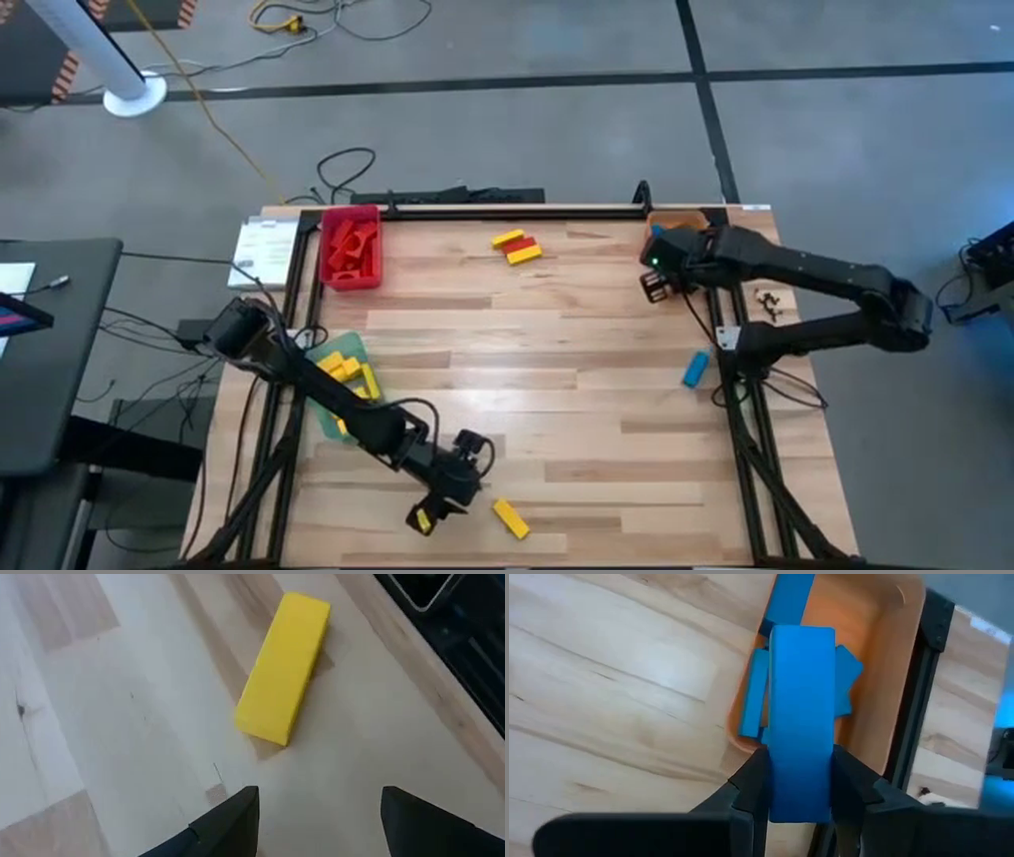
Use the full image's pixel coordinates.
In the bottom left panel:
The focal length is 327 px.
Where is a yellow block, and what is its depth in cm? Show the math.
Location: (282, 666)
Edges: (257, 657), (311, 676)
Span in pixels = √((311 − 257)² + (676 − 657)²) = 57 px
Actual span ≈ 2.7 cm
Depth = focal length × actual span ÷ span in pixels = 327 × 2.7 ÷ 57 = 15.5 cm
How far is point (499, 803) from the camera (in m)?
0.153
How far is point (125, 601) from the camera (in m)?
0.172
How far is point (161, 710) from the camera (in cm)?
15.4
